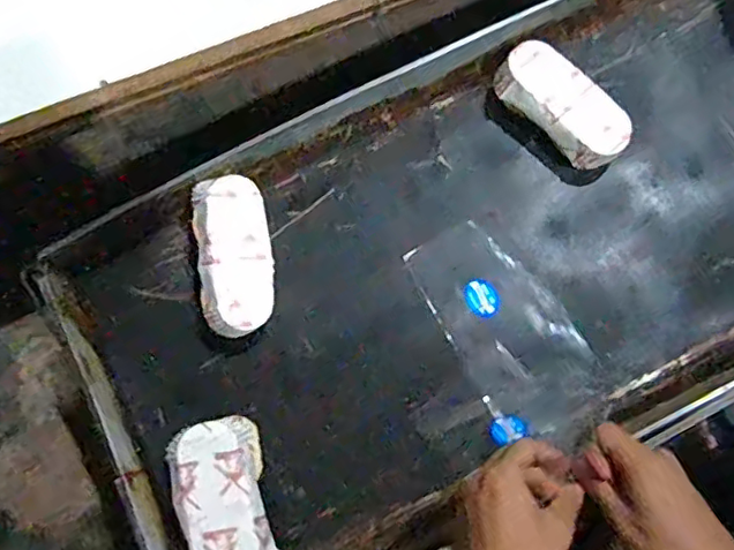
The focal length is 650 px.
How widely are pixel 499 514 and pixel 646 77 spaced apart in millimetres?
479

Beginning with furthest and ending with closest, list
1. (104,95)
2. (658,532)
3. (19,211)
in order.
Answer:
(19,211), (104,95), (658,532)

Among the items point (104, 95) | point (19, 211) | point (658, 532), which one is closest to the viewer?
point (658, 532)

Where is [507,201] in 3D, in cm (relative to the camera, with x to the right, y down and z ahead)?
(14.2, -7.5, 63.6)

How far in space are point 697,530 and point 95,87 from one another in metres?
0.550

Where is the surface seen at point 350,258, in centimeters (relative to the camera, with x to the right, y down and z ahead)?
(-1.4, -1.7, 63.5)

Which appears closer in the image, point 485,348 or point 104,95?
point 104,95

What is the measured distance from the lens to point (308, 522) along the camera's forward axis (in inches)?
23.19

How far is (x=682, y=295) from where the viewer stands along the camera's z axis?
604 mm

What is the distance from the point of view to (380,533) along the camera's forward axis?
1.922ft

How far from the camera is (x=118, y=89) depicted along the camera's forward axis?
21.11 inches

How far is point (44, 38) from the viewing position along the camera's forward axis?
571mm

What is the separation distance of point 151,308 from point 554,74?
449 millimetres

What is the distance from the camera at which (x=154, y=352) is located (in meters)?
0.636

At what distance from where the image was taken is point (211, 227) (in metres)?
0.583

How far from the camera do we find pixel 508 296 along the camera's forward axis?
0.620m

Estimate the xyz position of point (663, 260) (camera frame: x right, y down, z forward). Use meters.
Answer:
(0.291, -0.015, 0.614)

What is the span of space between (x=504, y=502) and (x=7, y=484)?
631 millimetres

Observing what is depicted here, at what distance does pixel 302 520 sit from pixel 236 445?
0.304 ft

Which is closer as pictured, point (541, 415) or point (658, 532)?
point (658, 532)

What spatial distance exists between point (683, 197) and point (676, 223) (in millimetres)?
28

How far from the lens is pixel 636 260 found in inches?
24.22

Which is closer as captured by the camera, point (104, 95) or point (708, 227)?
point (104, 95)
